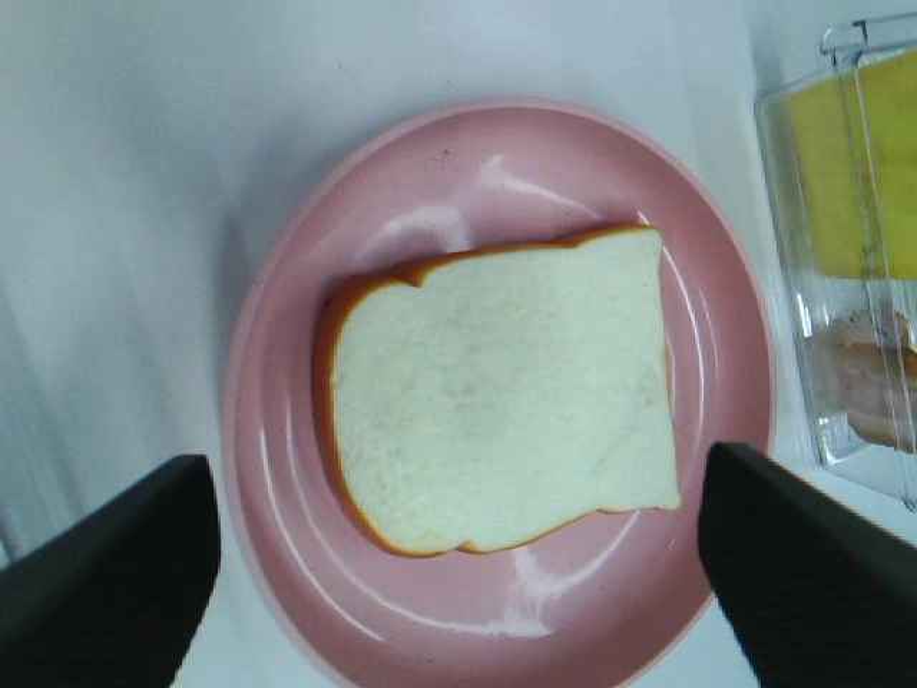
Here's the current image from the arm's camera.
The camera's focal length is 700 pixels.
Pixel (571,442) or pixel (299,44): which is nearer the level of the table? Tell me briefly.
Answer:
It's pixel (299,44).
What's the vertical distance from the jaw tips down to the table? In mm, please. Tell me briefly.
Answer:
The drop is 126 millimetres.
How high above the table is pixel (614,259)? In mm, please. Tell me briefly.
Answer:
It's 29 millimetres up.
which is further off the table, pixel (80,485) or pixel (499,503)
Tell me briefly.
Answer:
It's pixel (499,503).
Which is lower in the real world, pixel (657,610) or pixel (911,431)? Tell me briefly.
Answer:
Pixel (657,610) is lower.
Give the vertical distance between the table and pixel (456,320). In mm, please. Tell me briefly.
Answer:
It's 27 millimetres up.
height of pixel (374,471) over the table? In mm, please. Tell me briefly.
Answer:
Its height is 26 millimetres.
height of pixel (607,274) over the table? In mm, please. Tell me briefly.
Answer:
Its height is 30 millimetres.
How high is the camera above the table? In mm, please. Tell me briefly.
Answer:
The camera is at 234 millimetres.
